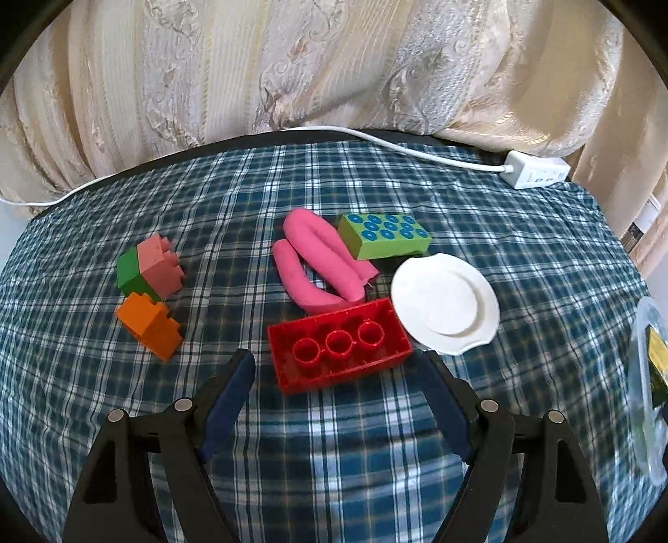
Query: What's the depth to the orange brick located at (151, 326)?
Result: 10.9 cm
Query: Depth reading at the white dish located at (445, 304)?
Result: 13.3 cm
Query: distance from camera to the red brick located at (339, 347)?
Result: 12.0 cm
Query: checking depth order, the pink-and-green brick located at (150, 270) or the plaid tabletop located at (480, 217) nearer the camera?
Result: The pink-and-green brick
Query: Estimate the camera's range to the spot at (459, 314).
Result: 13.0 cm
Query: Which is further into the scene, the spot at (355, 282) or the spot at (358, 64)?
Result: The spot at (358, 64)
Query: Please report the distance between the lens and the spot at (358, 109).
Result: 27.8 cm
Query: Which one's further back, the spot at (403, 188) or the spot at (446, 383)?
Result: The spot at (403, 188)
